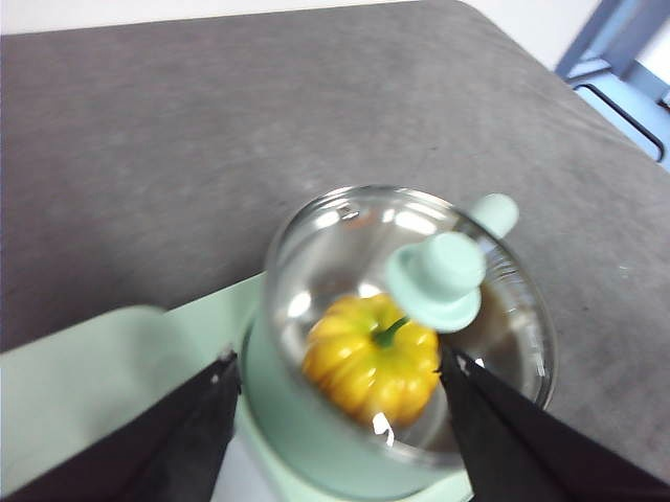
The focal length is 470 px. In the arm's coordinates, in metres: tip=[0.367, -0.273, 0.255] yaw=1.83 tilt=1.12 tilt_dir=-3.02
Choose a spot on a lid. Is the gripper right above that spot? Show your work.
Lid: pixel (325, 241)
Spot straight below the gripper: (281, 485)
Error right in the picture ≈ 0.011 m
Error up in the picture ≈ 0.121 m
Picture right, in the arm's axes = (cos(yaw), sin(yaw)) = (cos(1.83), sin(1.83)) = (-0.256, 0.967)
Picture up, in the arm's axes = (-sin(yaw), cos(yaw)) = (-0.967, -0.256)
Move = error right × picture right + error up × picture up = 0.011 × (-0.256, 0.967) + 0.121 × (-0.967, -0.256) = (-0.120, -0.020) m
New position = tip + move = (0.367, -0.273) + (-0.120, -0.020) = (0.247, -0.293) m
Distance to move = √((-0.120)² + (-0.020)²) = 0.122 m
Lined up (within 0.02 m)? 0.122 ≥ 0.02, so no
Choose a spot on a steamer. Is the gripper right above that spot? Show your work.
Steamer: pixel (498, 303)
Spot straight below the gripper: (281, 485)
Error right in the picture ≈ 0.122 m
Error up in the picture ≈ 0.107 m
Picture right, in the arm's axes = (cos(yaw), sin(yaw)) = (cos(1.83), sin(1.83)) = (-0.256, 0.967)
Picture up, in the arm's axes = (-sin(yaw), cos(yaw)) = (-0.967, -0.256)
Move = error right × picture right + error up × picture up = 0.122 × (-0.256, 0.967) + 0.107 × (-0.967, -0.256) = (-0.135, 0.091) m
New position = tip + move = (0.367, -0.273) + (-0.135, 0.091) = (0.232, -0.182) m
Distance to move = √((-0.135)² + 0.091²) = 0.163 m
Lined up (within 0.02 m)? 0.163 ≥ 0.02, so no
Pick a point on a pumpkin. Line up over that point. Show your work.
Pumpkin: pixel (369, 362)
Spot straight below the gripper: (281, 485)
Error right in the picture ≈ 0.045 m
Error up in the picture ≈ 0.069 m
Picture right, in the arm's axes = (cos(yaw), sin(yaw)) = (cos(1.83), sin(1.83)) = (-0.256, 0.967)
Picture up, in the arm's axes = (-sin(yaw), cos(yaw)) = (-0.967, -0.256)
Move = error right × picture right + error up × picture up = 0.045 × (-0.256, 0.967) + 0.069 × (-0.967, -0.256) = (-0.078, 0.026) m
New position = tip + move = (0.367, -0.273) + (-0.078, 0.026) = (0.289, -0.247) m
Distance to move = √((-0.078)² + 0.026²) = 0.082 m
Lined up before the move (within 0.02 m)? 0.082 ≥ 0.02, so no
